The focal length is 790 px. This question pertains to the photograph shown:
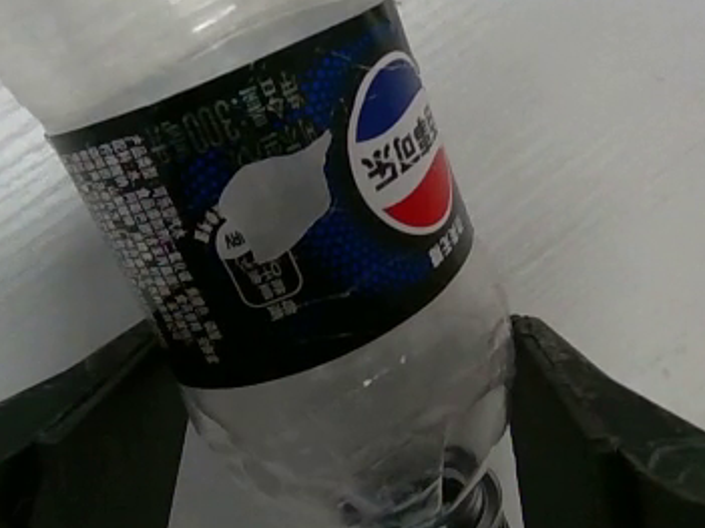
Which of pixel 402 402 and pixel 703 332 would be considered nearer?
pixel 402 402

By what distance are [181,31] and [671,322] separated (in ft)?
0.417

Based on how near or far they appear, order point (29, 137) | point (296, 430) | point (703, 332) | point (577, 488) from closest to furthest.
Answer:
1. point (577, 488)
2. point (296, 430)
3. point (29, 137)
4. point (703, 332)

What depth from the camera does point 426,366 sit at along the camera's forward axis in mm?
121

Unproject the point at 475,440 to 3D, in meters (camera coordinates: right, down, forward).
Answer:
(0.021, 0.030, 0.133)

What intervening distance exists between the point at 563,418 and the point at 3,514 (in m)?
0.066

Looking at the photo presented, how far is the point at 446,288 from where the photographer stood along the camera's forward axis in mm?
120

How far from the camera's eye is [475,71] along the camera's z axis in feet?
0.524

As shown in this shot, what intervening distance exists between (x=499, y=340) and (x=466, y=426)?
15 millimetres

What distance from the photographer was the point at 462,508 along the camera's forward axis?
5.39 inches

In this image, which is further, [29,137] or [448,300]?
[29,137]

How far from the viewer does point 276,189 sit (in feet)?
0.349

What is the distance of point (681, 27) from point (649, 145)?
1.03 inches

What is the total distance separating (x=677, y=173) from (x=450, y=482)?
0.088 m

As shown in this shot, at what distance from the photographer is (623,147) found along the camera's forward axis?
0.168m

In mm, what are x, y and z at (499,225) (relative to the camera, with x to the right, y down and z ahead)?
(31, -8, 165)

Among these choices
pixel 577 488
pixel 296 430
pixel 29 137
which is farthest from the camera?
pixel 29 137

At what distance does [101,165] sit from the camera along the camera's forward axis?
0.358 ft

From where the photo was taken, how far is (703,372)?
17.9cm

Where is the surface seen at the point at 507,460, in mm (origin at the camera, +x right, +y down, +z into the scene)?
(34, 43, 173)

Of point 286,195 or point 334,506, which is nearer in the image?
point 286,195

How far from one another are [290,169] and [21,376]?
0.082 metres

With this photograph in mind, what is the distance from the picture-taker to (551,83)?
0.534ft
